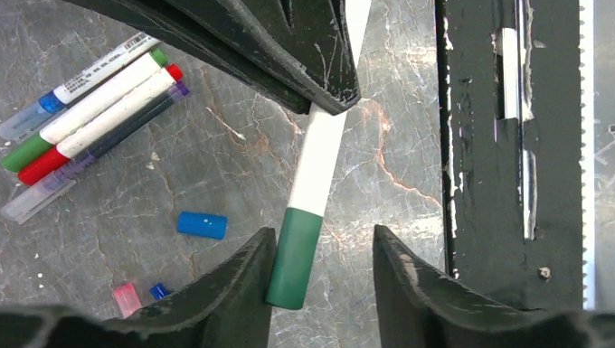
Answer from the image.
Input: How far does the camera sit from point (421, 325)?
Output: Approximately 6.4 cm.
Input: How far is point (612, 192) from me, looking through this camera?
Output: Approximately 31.0 cm.
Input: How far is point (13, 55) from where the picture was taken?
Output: Approximately 26.2 cm.
